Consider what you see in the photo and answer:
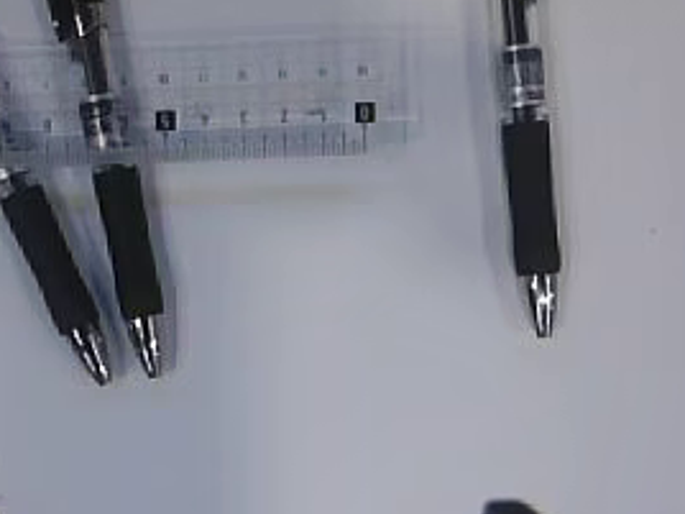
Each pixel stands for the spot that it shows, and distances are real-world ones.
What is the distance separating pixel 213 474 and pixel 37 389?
51 mm

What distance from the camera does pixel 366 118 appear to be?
1.040ft

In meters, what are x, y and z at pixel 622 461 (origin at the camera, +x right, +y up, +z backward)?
(0.071, -0.052, -0.326)

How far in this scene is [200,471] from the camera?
324mm

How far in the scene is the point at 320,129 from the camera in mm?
317

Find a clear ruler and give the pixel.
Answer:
(246, 98)

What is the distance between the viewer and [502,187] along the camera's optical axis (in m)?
0.326

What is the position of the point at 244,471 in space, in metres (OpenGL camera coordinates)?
(-0.026, -0.056, -0.324)

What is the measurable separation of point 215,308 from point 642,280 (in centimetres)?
10.9

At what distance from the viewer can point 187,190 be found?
324 mm

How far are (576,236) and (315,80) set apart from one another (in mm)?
77

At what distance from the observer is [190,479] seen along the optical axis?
0.324 meters

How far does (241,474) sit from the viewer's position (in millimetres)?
324

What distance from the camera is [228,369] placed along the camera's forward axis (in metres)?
0.324

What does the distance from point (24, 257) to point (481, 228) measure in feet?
0.390
